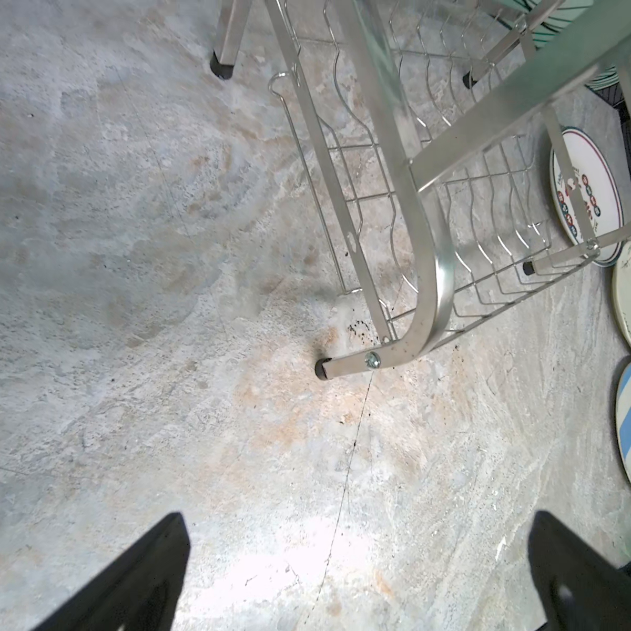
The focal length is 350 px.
tool tip to the dish rack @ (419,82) along axis ... 397 mm.
Up or down in image to aim the gripper at the dish rack ... Up.
measured fingertip distance to the rack leg @ (223,49) ... 291 mm.
lateral gap from the fingertips to the dish rack ... Right 73 mm.
